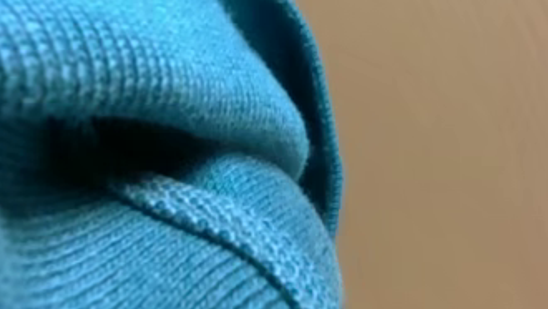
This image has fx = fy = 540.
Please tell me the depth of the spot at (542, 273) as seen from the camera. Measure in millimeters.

322

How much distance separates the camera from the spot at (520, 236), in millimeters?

324

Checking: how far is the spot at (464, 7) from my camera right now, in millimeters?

326

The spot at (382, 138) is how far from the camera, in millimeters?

344

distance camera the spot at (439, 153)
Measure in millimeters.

335

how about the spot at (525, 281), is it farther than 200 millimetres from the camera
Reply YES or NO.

YES.

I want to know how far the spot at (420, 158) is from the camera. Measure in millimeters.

339

